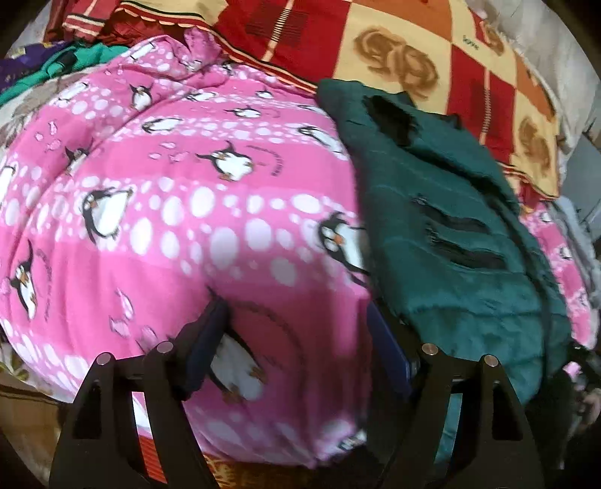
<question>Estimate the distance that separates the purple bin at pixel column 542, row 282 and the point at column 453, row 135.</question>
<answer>Not visible.</answer>
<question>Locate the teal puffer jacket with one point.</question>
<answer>column 450, row 240</answer>
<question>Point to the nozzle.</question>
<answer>Not in view.</answer>
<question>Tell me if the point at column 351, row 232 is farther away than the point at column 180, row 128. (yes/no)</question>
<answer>No.</answer>
